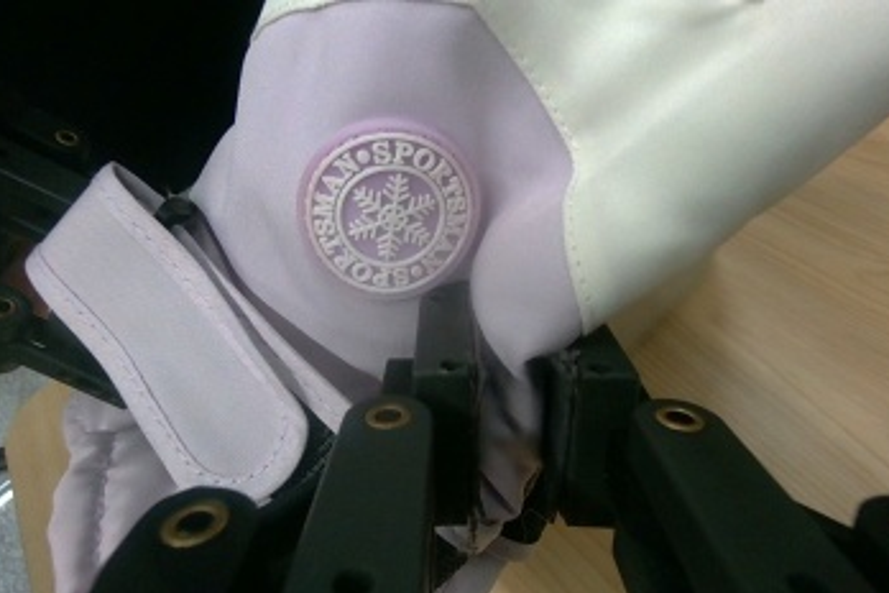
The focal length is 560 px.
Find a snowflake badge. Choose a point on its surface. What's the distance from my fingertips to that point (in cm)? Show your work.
Where the fingertips would meet: at (489, 349), depth: about 11.2 cm
Snowflake badge: at (387, 213), depth: about 9.1 cm
Ahead = object depth - fingertip depth = 9.1 - 11.2 = -2.1 cm
Right of the fingertips: about -1.8 cm
Down from the fingertips: about -2.4 cm
Total distance = sqrt(ahead^2 + right^2 + down^2) = sqrt((-2.1)^2 + (-1.8)^2 + (-2.4)^2) = 3.7 cm
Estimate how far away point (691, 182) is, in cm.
7.6
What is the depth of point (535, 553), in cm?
22.6
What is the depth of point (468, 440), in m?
0.077
